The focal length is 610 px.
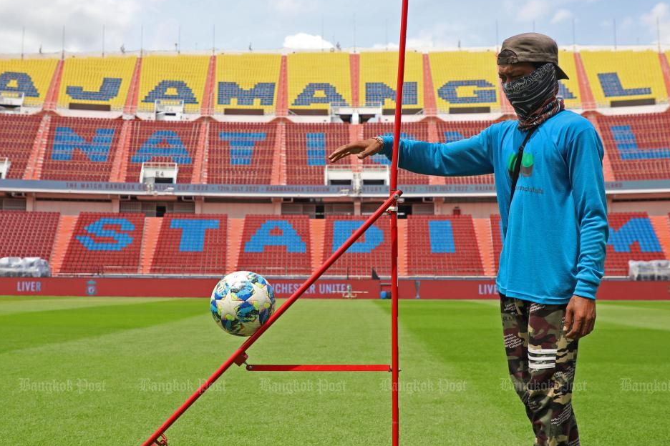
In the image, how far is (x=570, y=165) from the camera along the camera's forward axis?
319 cm

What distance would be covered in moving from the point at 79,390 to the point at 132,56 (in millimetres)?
47345

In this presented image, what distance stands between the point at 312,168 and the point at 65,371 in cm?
3376

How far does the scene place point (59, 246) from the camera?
114 ft

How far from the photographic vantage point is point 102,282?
26939 mm

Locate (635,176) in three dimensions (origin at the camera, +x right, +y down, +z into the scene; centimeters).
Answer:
(1839, -288, 3845)

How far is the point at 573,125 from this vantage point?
3.20 metres

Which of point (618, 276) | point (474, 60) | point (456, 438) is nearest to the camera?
point (456, 438)

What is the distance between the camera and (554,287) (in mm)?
3161

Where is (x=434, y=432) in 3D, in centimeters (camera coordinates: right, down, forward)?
(82, 173, 517)

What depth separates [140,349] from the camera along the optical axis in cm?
978

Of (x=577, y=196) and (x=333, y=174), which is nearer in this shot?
(x=577, y=196)

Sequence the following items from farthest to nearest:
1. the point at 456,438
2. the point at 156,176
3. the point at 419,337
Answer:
the point at 156,176 > the point at 419,337 > the point at 456,438

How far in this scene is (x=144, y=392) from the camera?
6508mm

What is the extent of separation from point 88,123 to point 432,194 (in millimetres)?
24385

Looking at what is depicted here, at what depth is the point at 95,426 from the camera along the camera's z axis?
16.9 feet

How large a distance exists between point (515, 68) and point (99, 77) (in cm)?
4856

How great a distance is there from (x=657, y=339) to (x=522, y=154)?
10504 mm

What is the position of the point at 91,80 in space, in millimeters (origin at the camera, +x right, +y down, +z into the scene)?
(-18903, -11104, 46233)

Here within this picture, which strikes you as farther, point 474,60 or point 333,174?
point 474,60

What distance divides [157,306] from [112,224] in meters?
18.4

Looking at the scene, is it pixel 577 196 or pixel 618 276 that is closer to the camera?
pixel 577 196

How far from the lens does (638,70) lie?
46324mm
